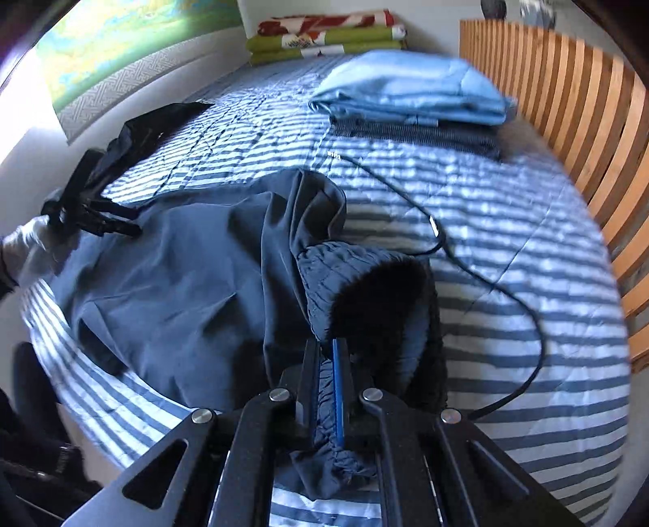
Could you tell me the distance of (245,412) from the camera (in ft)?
0.213

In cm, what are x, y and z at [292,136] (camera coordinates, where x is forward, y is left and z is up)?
(35.8, 5.3, 23.9)

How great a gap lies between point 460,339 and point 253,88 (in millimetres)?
888

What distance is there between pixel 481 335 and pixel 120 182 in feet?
2.586

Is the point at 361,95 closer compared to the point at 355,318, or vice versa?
the point at 355,318

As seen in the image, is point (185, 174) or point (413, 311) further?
point (185, 174)

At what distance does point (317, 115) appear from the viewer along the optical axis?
0.390m

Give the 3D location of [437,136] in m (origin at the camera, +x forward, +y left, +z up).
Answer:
(0.270, -0.150, 0.195)

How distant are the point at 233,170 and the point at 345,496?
16.11 inches

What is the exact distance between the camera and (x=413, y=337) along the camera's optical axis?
132mm

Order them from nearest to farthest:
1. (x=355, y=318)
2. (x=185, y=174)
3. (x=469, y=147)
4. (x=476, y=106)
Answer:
(x=355, y=318) → (x=476, y=106) → (x=469, y=147) → (x=185, y=174)

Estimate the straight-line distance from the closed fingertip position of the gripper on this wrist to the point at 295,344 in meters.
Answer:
0.033

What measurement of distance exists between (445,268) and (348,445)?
18.3cm

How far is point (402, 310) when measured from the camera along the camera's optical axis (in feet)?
0.453

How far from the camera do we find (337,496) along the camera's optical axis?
11.2 centimetres

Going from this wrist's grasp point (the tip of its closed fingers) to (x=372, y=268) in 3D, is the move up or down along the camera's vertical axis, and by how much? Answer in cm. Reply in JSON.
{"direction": "up", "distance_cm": 4.4}

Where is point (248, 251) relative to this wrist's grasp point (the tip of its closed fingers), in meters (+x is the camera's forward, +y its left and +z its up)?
(0.065, 0.062, 0.061)

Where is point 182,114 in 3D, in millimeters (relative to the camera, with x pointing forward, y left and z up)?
(520, 416, 491)

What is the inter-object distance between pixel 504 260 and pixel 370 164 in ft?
0.640

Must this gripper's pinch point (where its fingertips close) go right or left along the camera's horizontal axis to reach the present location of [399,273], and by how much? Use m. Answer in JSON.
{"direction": "right", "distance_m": 0.042}

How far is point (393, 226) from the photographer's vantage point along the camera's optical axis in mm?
231

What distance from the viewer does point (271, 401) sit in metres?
0.071

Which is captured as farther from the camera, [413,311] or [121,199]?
[121,199]

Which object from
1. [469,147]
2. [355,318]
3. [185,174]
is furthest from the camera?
[185,174]

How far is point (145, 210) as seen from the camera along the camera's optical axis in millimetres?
292

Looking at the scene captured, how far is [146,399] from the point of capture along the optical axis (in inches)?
7.20

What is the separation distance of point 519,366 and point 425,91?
32.4cm
